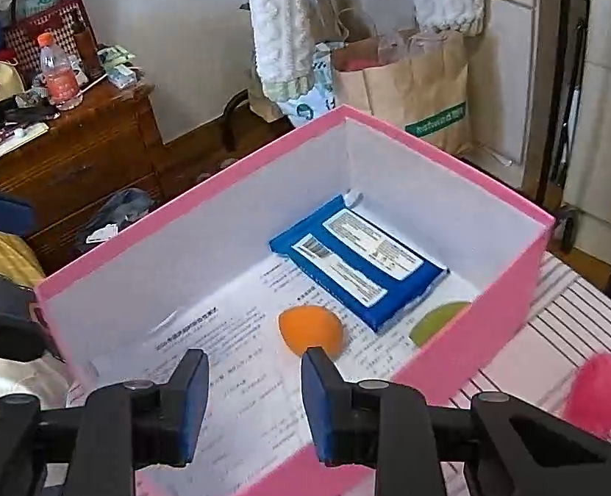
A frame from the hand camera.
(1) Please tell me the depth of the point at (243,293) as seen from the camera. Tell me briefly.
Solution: The point at (243,293) is at a depth of 451 millimeters.
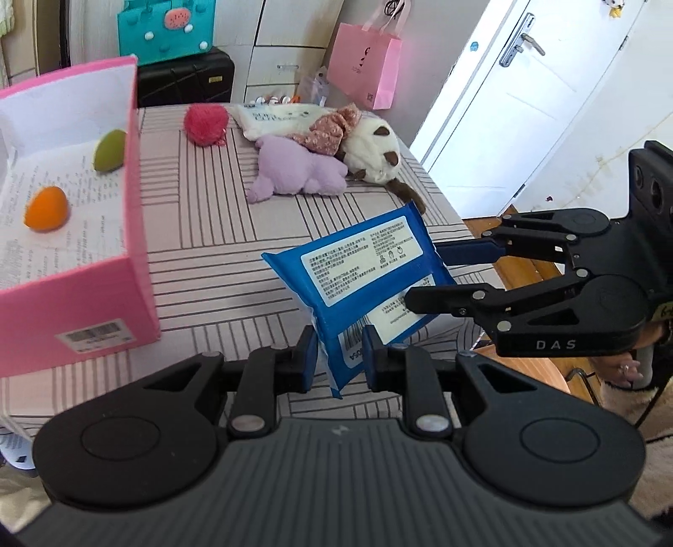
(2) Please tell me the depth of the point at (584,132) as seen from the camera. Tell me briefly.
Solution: The point at (584,132) is at a depth of 1110 millimeters.
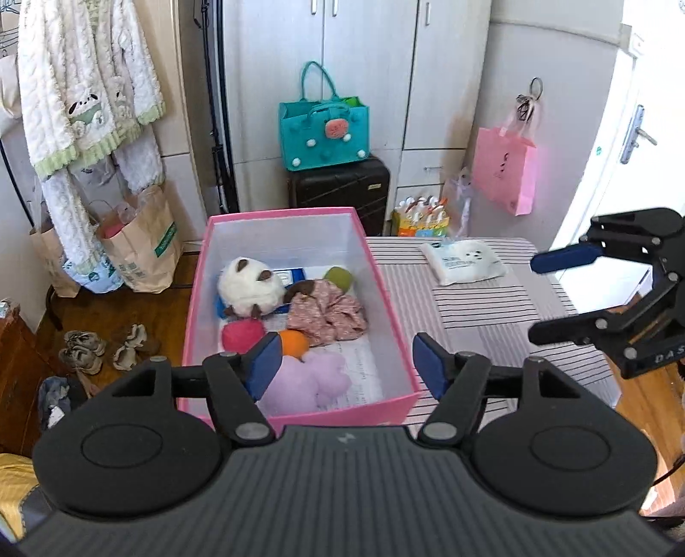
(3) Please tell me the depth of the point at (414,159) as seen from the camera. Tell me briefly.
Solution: The point at (414,159) is at a depth of 1313 millimeters.
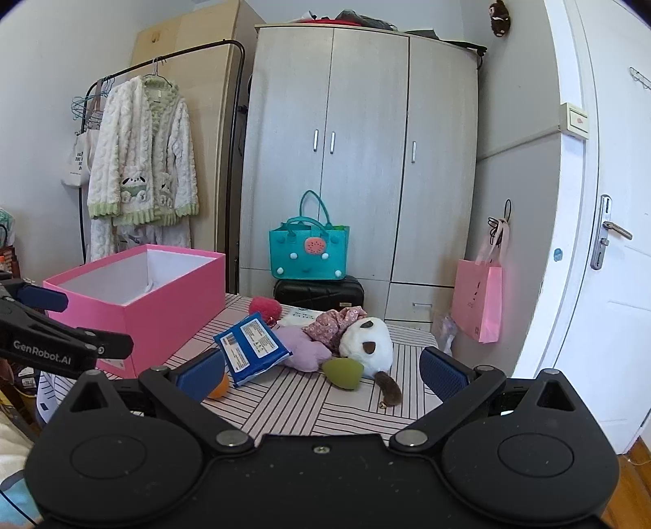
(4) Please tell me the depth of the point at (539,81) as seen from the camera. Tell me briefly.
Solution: The point at (539,81) is at a depth of 596 millimeters.
